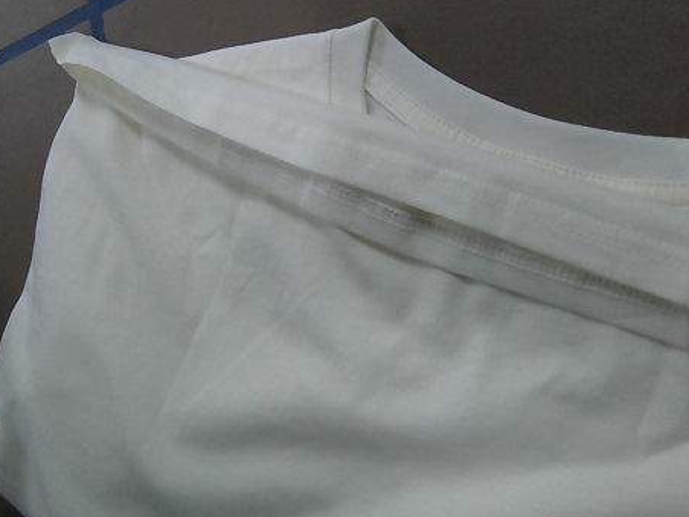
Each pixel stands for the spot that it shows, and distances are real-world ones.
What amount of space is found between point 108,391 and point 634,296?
28.0 centimetres

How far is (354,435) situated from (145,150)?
0.635ft

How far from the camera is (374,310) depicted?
1.096 feet

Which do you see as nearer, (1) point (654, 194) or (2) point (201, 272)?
(1) point (654, 194)

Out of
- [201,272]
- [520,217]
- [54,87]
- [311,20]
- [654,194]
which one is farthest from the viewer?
[54,87]

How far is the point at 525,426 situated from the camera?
30.5 centimetres

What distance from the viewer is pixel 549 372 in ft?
0.989

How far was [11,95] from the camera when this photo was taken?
1.448ft

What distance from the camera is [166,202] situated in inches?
15.18

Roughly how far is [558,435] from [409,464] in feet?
0.222

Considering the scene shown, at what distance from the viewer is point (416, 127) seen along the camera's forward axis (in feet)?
1.070

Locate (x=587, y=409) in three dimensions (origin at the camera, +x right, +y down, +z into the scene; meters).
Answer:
(0.098, 0.061, 0.295)

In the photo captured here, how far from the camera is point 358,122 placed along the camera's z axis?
1.107 ft

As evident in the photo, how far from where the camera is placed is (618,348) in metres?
0.290

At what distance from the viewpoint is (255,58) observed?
14.19 inches

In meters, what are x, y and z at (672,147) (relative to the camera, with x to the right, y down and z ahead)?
(0.128, -0.044, 0.282)

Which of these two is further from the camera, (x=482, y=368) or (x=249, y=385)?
(x=249, y=385)

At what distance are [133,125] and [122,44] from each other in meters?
0.050

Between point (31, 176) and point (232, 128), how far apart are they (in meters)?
0.155

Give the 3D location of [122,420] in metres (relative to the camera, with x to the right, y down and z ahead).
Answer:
(-0.125, 0.091, 0.395)

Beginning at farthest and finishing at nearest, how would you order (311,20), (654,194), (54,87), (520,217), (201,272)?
1. (54,87)
2. (201,272)
3. (311,20)
4. (520,217)
5. (654,194)

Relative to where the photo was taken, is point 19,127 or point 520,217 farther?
point 19,127

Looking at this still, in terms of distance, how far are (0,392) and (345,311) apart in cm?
24.6
